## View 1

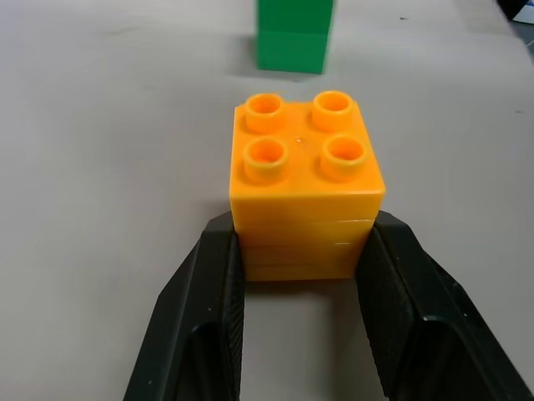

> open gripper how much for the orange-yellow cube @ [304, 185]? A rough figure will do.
Approx. 3 cm.
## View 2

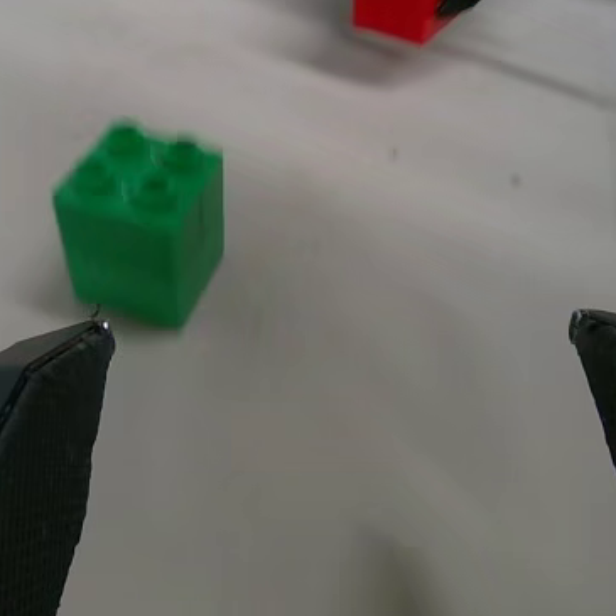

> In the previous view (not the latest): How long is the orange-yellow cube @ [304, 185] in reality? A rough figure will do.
Approx. 5 cm.
